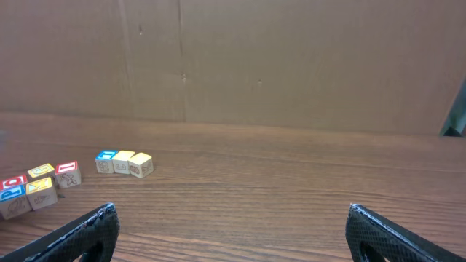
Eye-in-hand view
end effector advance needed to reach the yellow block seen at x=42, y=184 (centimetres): 21.0
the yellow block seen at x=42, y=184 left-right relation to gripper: left
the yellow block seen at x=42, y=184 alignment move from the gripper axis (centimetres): 28.3 left, then 14.8 down
